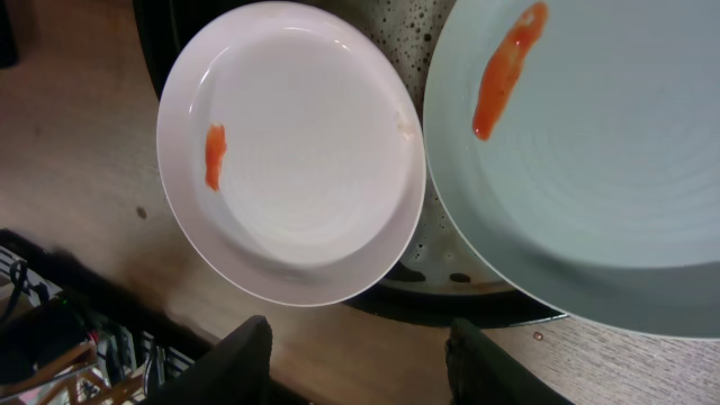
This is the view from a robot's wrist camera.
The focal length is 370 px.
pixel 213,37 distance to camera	226 millimeters
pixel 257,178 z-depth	264 millimeters
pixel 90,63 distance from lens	313 millimeters
